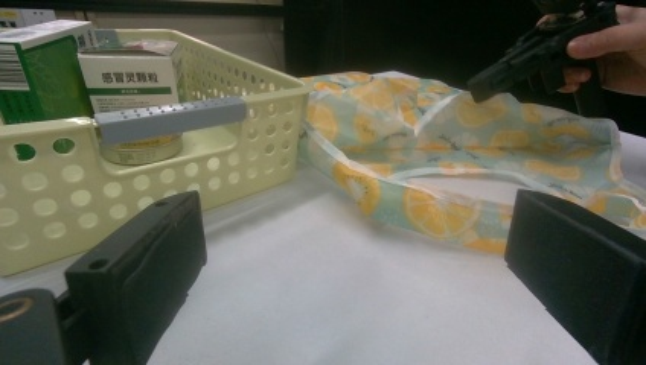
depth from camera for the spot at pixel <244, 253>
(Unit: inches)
8.2 inches
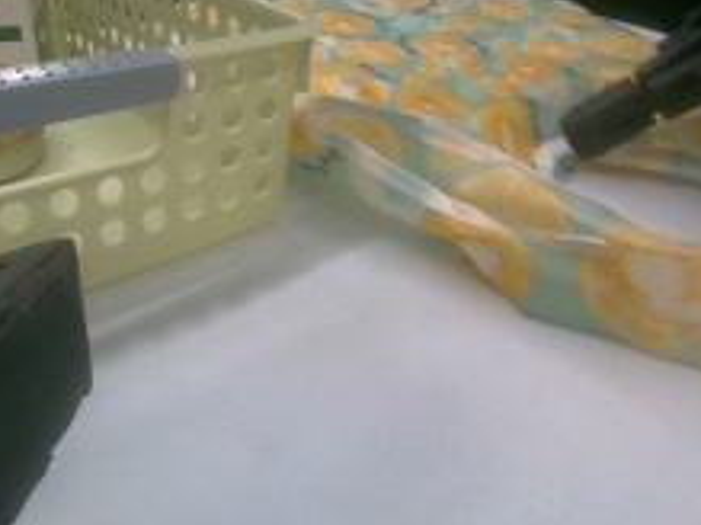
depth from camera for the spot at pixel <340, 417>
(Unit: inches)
8.0 inches
